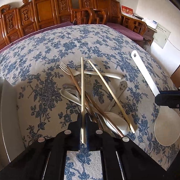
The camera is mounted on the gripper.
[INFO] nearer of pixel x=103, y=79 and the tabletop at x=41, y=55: Pixel x=103, y=79.
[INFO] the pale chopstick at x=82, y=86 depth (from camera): 15.4 centimeters.
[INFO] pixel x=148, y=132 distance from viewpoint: 13.5 centimeters.
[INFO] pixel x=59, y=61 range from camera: 21.9 centimeters.
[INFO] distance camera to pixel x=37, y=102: 14.9 centimeters.
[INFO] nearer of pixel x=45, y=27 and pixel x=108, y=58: Pixel x=108, y=58.
